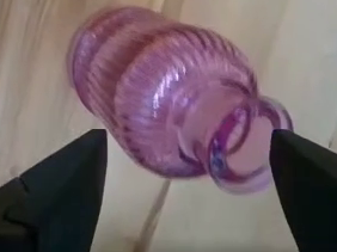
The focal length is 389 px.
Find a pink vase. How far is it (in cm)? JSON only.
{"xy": [174, 105], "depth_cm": 13.0}
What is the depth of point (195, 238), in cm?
28.4
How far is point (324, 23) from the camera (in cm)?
28.2
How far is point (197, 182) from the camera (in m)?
0.271
